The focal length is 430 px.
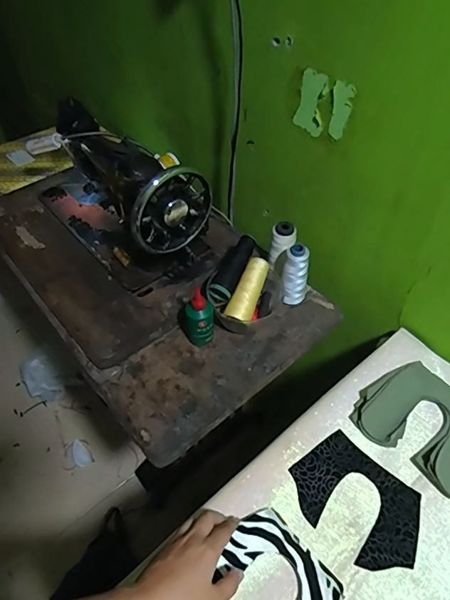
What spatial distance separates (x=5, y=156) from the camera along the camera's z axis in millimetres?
990

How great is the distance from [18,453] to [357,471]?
111.0cm

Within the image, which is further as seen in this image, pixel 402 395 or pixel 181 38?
pixel 181 38

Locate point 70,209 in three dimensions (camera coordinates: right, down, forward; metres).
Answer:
(-0.313, -0.184, 0.862)

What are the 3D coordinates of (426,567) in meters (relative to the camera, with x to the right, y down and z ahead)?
(0.225, 0.299, 0.477)

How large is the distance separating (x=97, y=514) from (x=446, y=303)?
3.458 feet

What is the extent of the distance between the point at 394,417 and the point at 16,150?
0.980 metres

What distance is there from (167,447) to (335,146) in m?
0.492

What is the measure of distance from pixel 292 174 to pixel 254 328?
0.269 m

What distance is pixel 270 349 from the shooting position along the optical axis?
675mm

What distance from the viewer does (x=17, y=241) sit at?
2.613 feet

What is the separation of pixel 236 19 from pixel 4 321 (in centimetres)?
142.5

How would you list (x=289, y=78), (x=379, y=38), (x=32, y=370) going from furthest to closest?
(x=32, y=370), (x=289, y=78), (x=379, y=38)

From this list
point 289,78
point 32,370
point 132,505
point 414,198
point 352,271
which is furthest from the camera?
point 32,370

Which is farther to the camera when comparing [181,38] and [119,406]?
[181,38]

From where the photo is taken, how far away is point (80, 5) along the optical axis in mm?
1021

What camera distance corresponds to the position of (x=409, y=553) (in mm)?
486

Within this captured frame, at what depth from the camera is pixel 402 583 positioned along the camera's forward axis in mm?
468

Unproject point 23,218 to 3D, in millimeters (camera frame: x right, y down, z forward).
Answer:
(-402, -162, 848)

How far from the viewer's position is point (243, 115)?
72.6 cm

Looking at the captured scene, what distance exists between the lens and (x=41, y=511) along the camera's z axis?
1.177m

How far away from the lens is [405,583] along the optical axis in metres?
0.468

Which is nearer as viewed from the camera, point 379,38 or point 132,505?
point 379,38
